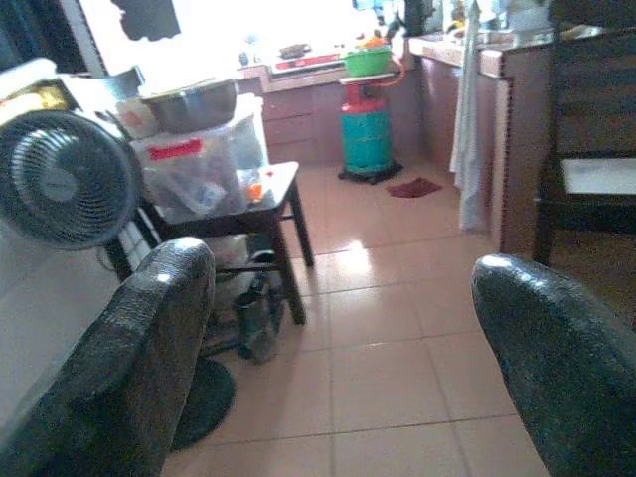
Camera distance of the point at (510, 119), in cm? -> Approximately 121.9 centimetres
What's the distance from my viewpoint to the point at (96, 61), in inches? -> Approximately 45.8 inches
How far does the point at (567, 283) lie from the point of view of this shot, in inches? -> Approximately 3.0 inches
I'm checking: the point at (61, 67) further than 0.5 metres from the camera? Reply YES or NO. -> YES
